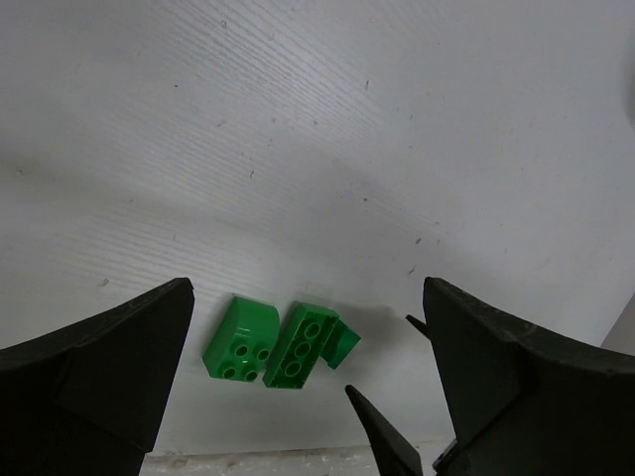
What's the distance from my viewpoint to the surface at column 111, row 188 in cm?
approximately 18.1 centimeters
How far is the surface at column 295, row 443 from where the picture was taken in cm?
approximately 32.8 centimeters
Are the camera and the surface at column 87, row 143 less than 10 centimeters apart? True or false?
false
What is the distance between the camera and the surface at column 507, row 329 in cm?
approximately 9.1 centimeters
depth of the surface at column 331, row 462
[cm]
approximately 36.4 centimeters
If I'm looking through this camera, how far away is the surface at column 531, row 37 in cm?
approximately 28.7 centimeters
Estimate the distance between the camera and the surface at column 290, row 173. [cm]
approximately 22.7 centimeters
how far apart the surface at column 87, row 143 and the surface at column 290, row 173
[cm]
approximately 10.2 centimeters
